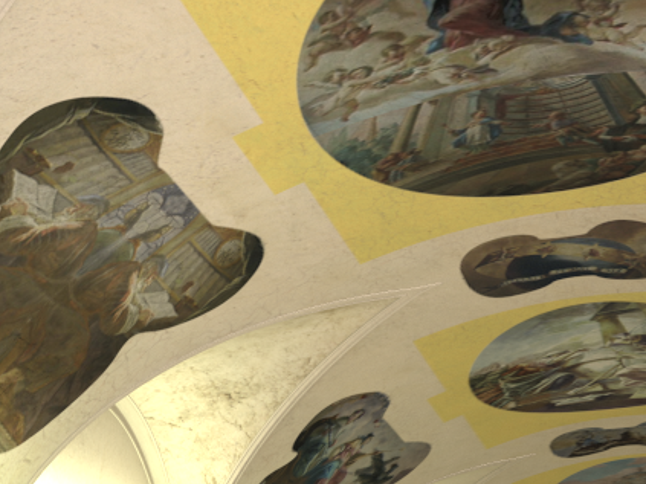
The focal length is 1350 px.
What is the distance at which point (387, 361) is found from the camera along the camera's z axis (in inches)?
662

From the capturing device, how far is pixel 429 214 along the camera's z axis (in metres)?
13.7

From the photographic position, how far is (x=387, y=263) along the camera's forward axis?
14.5 meters

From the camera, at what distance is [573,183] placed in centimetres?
1334

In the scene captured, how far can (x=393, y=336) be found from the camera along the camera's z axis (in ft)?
53.3

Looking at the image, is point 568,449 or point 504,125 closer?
point 504,125

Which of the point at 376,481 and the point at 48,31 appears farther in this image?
the point at 376,481

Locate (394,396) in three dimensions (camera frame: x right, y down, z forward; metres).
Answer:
(0.95, 2.05, 17.89)

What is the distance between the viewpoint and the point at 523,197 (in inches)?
536

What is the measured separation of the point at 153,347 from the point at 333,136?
3145 mm

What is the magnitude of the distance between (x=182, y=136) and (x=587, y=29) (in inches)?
134

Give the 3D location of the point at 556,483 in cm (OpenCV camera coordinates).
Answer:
(423, 437, 2417)

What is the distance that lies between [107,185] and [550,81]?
3830 millimetres

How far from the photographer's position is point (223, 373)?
52.9 ft

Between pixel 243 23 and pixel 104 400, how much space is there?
4.91 meters

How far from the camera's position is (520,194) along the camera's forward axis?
533 inches

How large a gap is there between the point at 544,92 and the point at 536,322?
569cm

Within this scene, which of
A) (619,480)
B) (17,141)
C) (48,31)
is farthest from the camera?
(619,480)

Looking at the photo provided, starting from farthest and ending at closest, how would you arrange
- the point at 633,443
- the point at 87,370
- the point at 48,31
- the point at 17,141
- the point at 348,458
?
the point at 633,443
the point at 348,458
the point at 87,370
the point at 17,141
the point at 48,31

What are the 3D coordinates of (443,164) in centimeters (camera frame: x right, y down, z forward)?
(114, -73, 1280)

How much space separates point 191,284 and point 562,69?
166 inches

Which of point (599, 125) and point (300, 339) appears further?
point (300, 339)

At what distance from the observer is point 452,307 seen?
1595 centimetres
